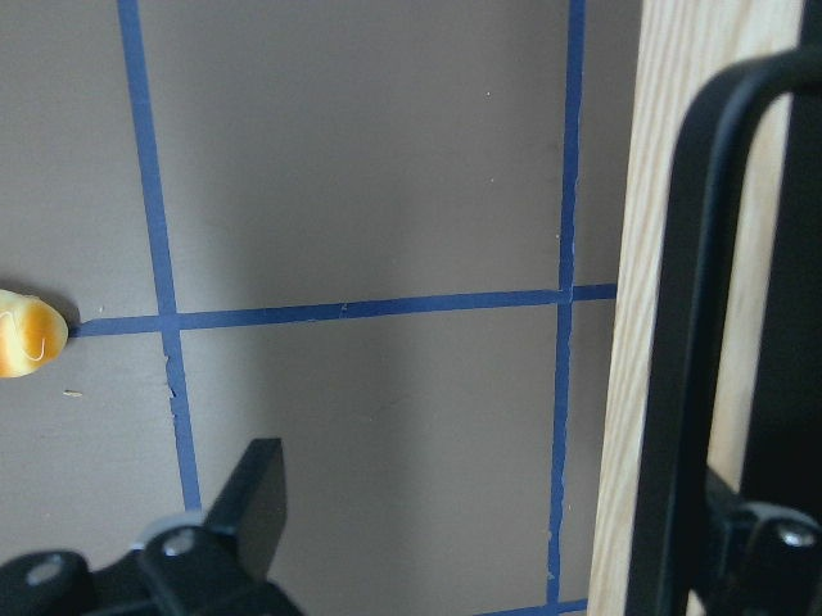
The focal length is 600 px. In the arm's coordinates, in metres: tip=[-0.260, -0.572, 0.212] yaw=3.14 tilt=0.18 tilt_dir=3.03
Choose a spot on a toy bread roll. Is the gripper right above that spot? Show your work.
Toy bread roll: at (32, 327)
Spot straight below the gripper: (385, 294)
Error right in the image ≈ -0.186 m
Error up in the image ≈ -0.003 m
Image right, in the arm's axes = (cos(yaw), sin(yaw)) = (cos(3.14), sin(3.14)) = (-1.000, 0.002)
Image up, in the arm's axes = (-sin(yaw), cos(yaw)) = (-0.002, -1.000)
Move = error right · image right + error up · image up = -0.186 · (-1.000, 0.002) + (-0.003) · (-0.002, -1.000) = (0.186, 0.003) m
Target = tip + move = (-0.260, -0.572) + (0.186, 0.003) = (-0.074, -0.569) m
Distance to move = √(0.186² + 0.003²) = 0.186 m
Lined up (within 0.02 m)? 0.186 ≥ 0.02, so no
